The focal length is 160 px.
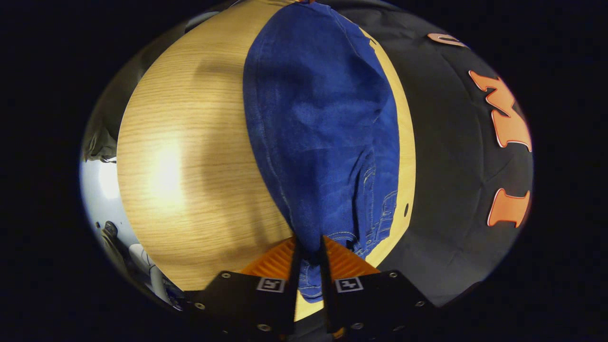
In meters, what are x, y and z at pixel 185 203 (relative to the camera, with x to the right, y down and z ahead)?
(-0.073, 0.020, 0.071)

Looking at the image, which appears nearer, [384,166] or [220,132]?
[220,132]

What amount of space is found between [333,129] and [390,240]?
38.5 cm

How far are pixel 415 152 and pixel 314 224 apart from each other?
0.547 metres

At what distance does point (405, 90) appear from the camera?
0.416 meters

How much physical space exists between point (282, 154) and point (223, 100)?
0.062 meters

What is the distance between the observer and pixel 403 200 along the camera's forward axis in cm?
36.5

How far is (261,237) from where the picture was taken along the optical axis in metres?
0.106

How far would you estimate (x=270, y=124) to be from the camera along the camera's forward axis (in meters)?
0.097

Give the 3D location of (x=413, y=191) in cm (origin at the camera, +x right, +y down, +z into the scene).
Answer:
(40.6, 6.9, 45.8)

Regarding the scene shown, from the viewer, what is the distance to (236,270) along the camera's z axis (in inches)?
3.54

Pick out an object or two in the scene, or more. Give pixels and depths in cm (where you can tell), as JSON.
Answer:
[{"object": "booth wall", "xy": [456, 142]}, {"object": "jeans", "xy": [318, 128], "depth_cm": 12.2}]

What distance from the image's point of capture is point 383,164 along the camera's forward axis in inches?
8.30

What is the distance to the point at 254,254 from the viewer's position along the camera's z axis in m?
0.102

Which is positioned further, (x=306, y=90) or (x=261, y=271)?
(x=306, y=90)

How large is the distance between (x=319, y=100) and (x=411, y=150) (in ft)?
1.441

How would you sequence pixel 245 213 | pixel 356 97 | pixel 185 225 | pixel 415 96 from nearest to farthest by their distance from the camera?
1. pixel 185 225
2. pixel 245 213
3. pixel 356 97
4. pixel 415 96

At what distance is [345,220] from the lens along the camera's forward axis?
0.491 feet
